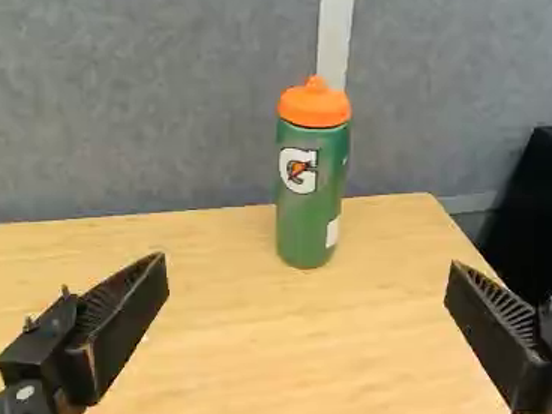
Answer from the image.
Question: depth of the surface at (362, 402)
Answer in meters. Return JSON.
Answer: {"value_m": 0.322}

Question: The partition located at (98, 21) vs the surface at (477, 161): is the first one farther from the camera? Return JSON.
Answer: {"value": false}

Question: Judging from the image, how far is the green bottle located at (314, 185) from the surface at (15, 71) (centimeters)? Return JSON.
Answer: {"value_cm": 36.7}

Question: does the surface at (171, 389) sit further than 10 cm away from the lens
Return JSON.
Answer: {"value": true}

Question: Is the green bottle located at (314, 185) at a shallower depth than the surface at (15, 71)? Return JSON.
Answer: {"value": true}

